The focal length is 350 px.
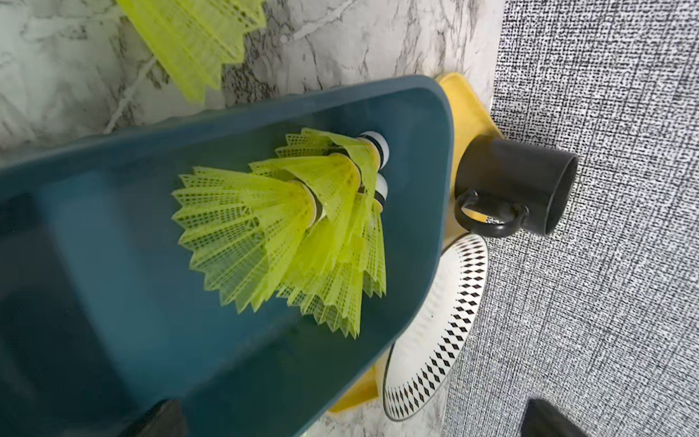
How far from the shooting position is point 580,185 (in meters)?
0.413

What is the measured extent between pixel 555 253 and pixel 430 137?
0.333 meters

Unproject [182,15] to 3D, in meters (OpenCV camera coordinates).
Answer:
(-0.053, -0.060, 0.110)

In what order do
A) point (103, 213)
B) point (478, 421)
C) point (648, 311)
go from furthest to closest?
1. point (478, 421)
2. point (648, 311)
3. point (103, 213)

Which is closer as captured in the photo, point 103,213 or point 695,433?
point 103,213

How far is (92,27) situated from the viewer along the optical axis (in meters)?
0.126

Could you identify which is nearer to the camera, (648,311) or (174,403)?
(174,403)

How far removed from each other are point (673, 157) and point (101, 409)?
0.511 m

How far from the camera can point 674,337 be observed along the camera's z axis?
405 millimetres

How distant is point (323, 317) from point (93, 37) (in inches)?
6.87

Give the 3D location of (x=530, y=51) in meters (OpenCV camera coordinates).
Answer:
(0.202, -0.175, 0.394)

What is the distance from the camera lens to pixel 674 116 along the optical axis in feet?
1.150

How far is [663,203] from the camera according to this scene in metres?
0.373

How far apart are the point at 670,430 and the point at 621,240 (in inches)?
9.50

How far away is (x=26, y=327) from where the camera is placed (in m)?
0.135

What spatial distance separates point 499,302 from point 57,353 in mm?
528

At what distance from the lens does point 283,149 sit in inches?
7.60

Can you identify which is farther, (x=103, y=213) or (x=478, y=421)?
(x=478, y=421)

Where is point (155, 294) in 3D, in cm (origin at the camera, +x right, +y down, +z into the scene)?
(-9.5, 3.5, 17.1)

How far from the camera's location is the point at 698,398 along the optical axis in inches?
16.08

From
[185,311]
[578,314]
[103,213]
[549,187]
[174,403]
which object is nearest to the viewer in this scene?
[174,403]

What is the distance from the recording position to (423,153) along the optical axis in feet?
0.747

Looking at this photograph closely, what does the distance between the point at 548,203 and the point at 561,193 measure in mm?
58
